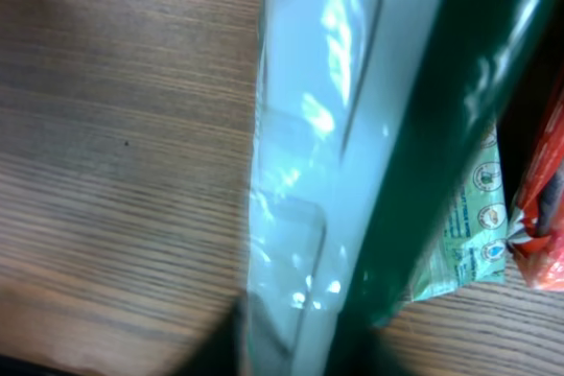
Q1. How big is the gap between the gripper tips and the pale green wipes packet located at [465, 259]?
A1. Roughly 80 mm

